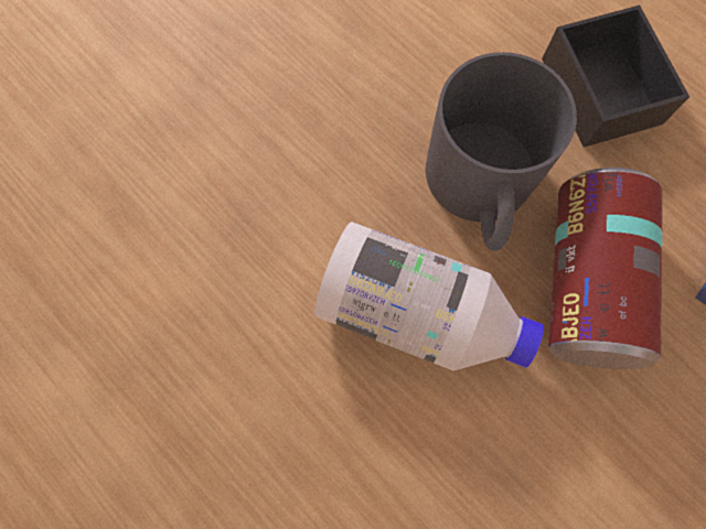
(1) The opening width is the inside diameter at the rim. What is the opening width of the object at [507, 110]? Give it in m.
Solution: 0.08 metres
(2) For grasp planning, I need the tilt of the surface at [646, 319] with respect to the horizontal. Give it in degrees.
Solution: 25°
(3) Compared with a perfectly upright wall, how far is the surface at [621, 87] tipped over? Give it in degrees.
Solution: 90°
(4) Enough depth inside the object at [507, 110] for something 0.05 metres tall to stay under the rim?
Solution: yes
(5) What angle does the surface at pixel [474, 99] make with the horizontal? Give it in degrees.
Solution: 89°
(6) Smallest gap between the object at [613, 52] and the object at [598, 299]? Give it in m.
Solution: 0.05 metres
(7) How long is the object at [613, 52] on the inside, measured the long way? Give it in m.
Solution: 0.08 metres
